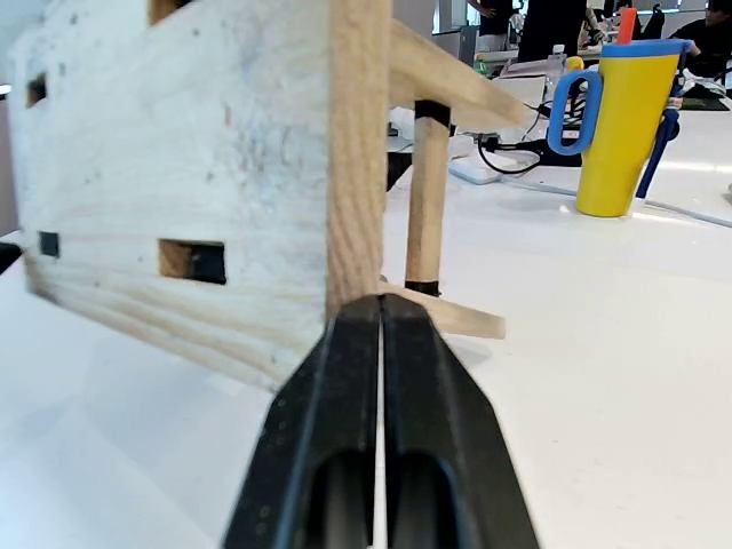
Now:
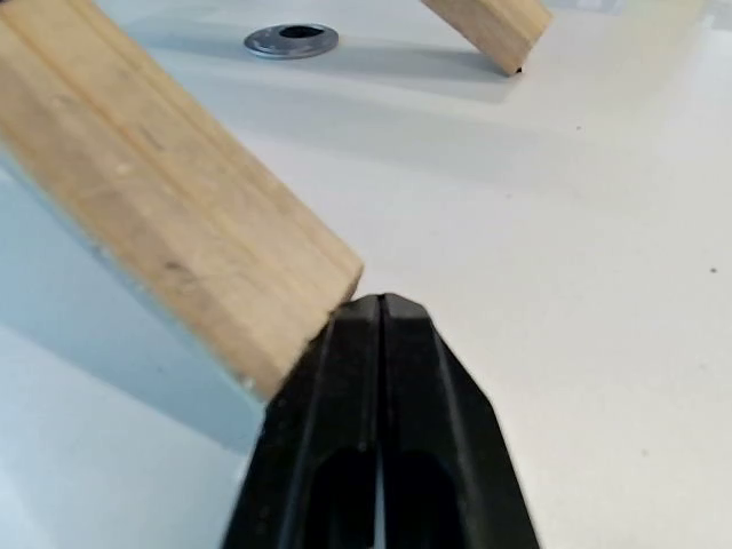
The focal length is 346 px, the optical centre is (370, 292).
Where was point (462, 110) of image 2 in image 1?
[450, 334]
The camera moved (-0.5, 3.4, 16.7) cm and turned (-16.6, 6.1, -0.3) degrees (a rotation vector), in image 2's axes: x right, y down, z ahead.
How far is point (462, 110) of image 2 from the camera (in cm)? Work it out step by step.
Match in image 1: (450, 334)
Lens distortion: small
Without the rotation = (450, 334) rotated by (16.6, -6.1, 0.3) degrees = (412, 233)
Disparity in y = 233 - 110 = 123 px
Pixels from centre = 233 - 292 = -59 px
Depth = (focal length * move down - pixels from centre * move ahead) / disparity = (346 * 3.4 - (-59) * 16.7) / 123 = (1176.4 - (-985.3)) / 123 = 2161.7 / 123 = 17.6 cm
